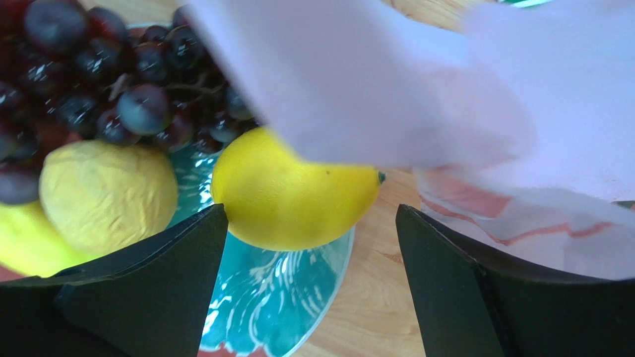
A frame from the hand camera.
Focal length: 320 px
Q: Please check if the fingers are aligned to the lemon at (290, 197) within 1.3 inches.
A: Yep
